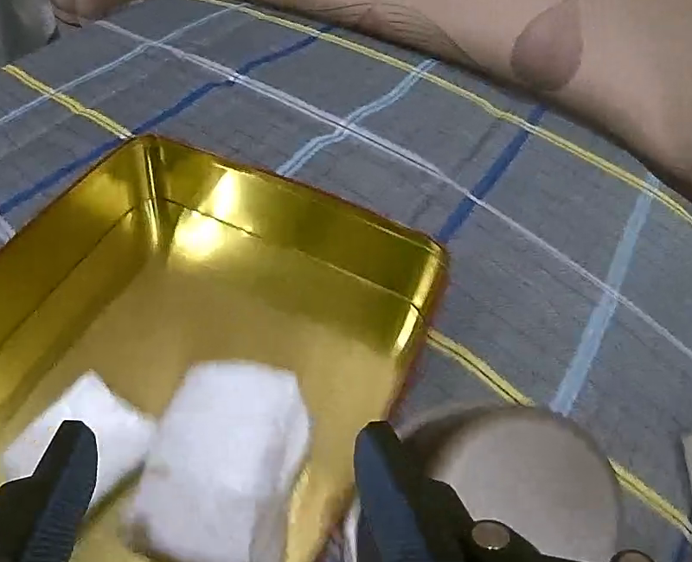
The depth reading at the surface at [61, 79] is 0.38m.
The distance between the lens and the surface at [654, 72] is 0.35m.
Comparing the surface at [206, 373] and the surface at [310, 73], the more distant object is the surface at [310, 73].
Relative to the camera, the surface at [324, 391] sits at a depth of 0.24m.
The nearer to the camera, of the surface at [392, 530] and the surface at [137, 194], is the surface at [392, 530].
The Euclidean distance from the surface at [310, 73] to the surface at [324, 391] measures 0.28m.
